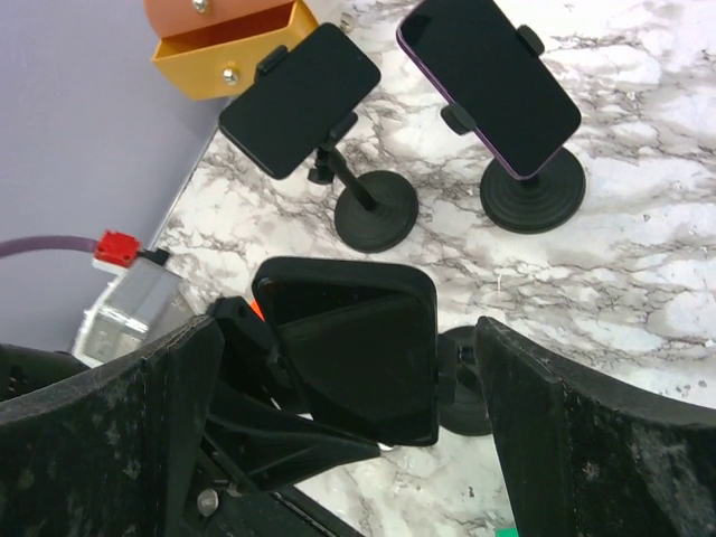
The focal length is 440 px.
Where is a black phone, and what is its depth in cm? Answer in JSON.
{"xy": [282, 118], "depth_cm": 35.5}
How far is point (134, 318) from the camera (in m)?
0.19
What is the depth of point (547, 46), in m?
0.55
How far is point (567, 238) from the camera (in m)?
0.47
